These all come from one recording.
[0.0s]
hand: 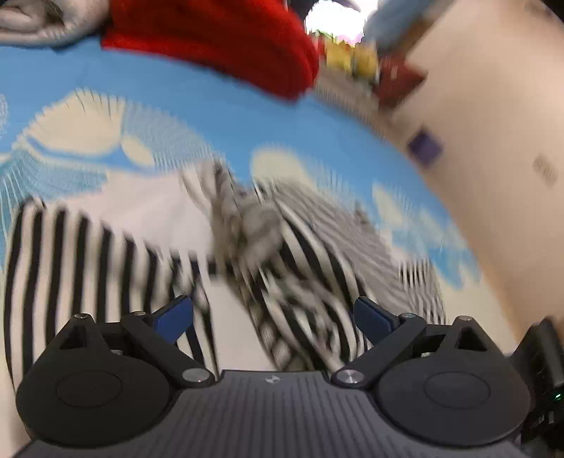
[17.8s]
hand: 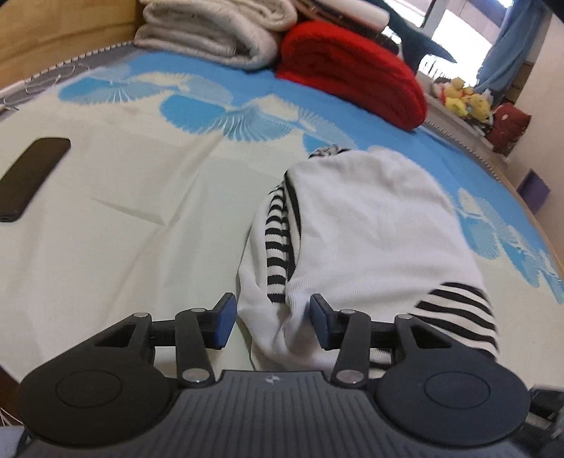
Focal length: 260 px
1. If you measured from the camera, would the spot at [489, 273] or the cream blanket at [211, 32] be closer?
the spot at [489, 273]
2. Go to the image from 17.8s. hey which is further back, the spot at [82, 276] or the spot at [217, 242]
the spot at [217, 242]
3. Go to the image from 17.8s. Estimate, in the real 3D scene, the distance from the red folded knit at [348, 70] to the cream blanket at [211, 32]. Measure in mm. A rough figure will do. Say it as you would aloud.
four hundred eighty-five millimetres
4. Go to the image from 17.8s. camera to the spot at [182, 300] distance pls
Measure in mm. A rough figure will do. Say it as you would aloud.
two hundred six millimetres
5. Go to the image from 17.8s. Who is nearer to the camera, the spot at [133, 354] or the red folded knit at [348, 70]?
the spot at [133, 354]
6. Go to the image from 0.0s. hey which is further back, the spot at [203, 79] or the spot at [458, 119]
the spot at [458, 119]
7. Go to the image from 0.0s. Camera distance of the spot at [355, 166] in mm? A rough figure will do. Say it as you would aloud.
six hundred fifty-nine millimetres
